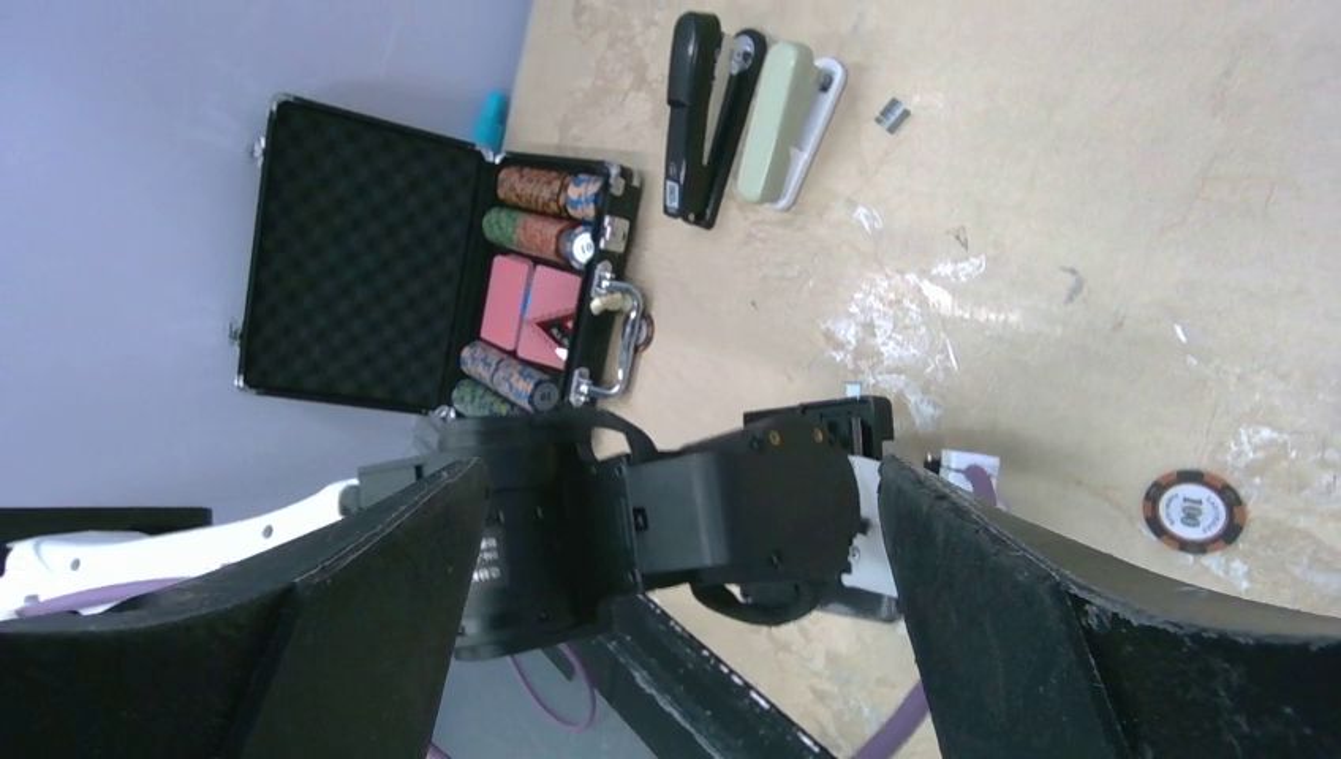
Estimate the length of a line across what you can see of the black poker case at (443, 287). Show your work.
Physical size ~ 29.5 cm
Edge pixels: (427, 410), (464, 141)
Size in pixels = sqrt((464 - 427)**2 + (410 - 141)**2) = 272 px
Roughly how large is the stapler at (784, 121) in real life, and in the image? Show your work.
Physical size ~ 10.0 cm
Edge pixels: (751, 202), (812, 54)
Size in pixels = sqrt((812 - 751)**2 + (202 - 54)**2) = 160 px
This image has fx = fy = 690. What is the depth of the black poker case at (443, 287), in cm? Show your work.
Distance from the camera = focal length * physical size / size in pixels = 690 * 29.5 / 272 = 74.8 cm
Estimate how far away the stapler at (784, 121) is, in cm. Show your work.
Distance from the camera = focal length * physical size / size in pixels = 690 * 10.0 / 160 = 43.1 cm
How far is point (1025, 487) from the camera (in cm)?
38.1
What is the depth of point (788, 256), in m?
0.50
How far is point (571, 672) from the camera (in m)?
0.65
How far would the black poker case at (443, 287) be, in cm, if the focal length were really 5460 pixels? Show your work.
Distance from the camera = focal length * physical size / size in pixels = 5460 * 29.5 / 272 = 592.2 cm
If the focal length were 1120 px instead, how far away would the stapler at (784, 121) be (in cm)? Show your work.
Distance from the camera = focal length * physical size / size in pixels = 1120 * 10.0 / 160 = 70.0 cm
